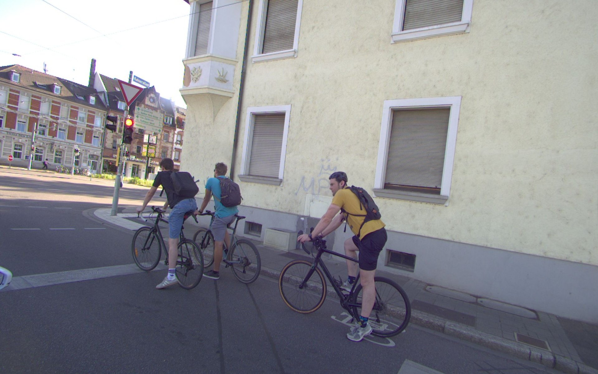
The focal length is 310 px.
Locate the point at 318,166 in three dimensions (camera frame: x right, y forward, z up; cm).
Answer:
(45, 761, 69)

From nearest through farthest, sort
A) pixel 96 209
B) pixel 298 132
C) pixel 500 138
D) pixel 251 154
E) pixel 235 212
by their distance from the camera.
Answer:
pixel 235 212 → pixel 500 138 → pixel 298 132 → pixel 251 154 → pixel 96 209

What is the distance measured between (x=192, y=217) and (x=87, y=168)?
59.9 m

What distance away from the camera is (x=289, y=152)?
8064 millimetres

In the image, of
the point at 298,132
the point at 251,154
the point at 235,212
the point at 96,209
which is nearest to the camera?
the point at 235,212

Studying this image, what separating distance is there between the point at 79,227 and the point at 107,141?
56.4 m

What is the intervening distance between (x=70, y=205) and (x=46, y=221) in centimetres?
413

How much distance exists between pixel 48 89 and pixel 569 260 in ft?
208

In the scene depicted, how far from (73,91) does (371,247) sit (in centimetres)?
6518

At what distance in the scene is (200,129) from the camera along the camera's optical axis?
9.96 meters

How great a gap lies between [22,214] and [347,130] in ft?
29.3

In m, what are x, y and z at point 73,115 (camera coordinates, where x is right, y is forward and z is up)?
(-37.13, 50.28, 12.50)

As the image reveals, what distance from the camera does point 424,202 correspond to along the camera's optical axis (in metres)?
6.23

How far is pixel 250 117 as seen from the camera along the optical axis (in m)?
8.85

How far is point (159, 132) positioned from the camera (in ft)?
36.4

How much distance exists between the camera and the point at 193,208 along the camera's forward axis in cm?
445

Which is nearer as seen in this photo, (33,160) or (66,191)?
(66,191)

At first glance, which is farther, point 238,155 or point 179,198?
point 238,155

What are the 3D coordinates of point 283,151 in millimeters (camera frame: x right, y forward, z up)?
(-443, 8157, 1117)

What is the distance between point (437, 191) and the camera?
636 centimetres

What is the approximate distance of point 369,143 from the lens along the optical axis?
6.95 metres

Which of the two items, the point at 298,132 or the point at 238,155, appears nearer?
the point at 298,132

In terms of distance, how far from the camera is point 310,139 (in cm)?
773
